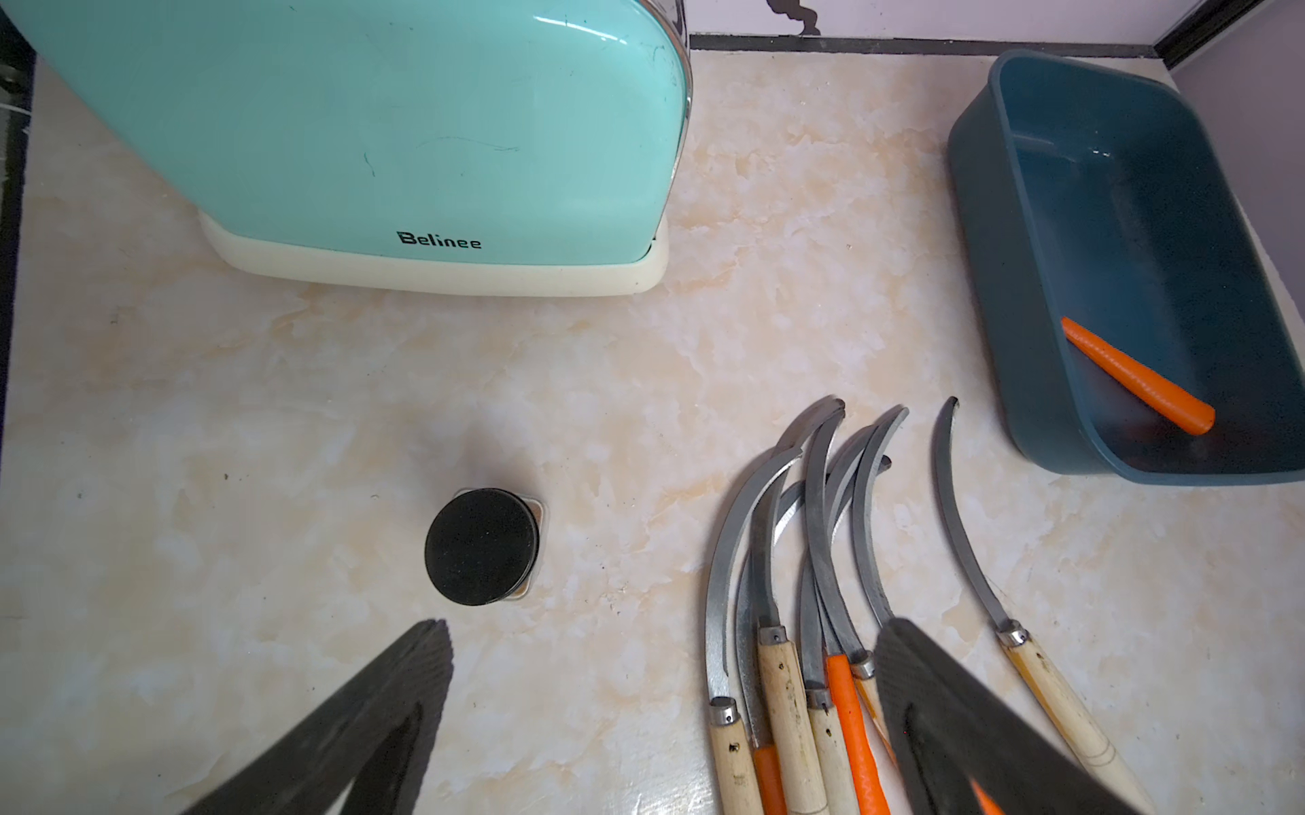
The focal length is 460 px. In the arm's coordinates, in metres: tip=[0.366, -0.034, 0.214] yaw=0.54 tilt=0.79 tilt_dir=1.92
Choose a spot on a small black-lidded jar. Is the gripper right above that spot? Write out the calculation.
Small black-lidded jar: pixel (483, 547)
Spot straight below the gripper: (595, 578)
Error right in the picture ~ -0.052 m
Error up in the picture ~ 0.018 m
Picture right, in the arm's axes = (cos(yaw), sin(yaw)) = (cos(0.54), sin(0.54)) = (0.858, 0.514)
Picture up, in the arm's axes = (-sin(yaw), cos(yaw)) = (-0.514, 0.858)
Move = error right * picture right + error up * picture up = -0.052 * (0.858, 0.514) + 0.018 * (-0.514, 0.858) = (-0.054, -0.011) m
Target = tip + move = (0.366, -0.034) + (-0.054, -0.011) = (0.312, -0.045) m
Distance to move = sqrt((-0.054)**2 + (-0.011)**2) = 0.055 m
Lined up (within 0.02 m)? 0.055 >= 0.02, so no
